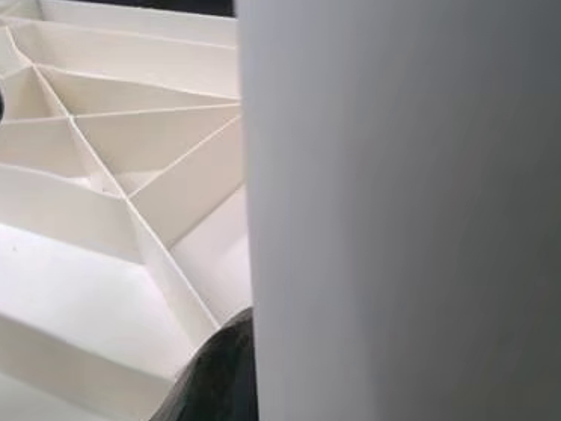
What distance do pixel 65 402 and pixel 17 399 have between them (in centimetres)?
1.5

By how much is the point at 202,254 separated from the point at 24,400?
82 millimetres

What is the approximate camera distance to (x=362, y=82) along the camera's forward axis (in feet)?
0.154

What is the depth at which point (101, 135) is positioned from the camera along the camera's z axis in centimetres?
29.4

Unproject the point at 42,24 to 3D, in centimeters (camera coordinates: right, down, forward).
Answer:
(-16.2, -12.7, 45.6)

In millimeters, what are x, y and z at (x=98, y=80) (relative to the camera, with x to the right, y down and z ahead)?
(-97, -70, 351)

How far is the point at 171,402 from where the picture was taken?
6.6cm

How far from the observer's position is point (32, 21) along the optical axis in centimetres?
46.1

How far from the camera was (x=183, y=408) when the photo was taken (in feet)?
0.207

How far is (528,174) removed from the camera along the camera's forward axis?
0.044 m

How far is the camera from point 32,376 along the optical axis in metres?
0.196

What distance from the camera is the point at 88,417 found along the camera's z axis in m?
0.183

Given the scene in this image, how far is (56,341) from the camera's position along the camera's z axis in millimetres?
185

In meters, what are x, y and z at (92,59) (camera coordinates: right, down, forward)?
(-0.119, -0.096, 0.417)
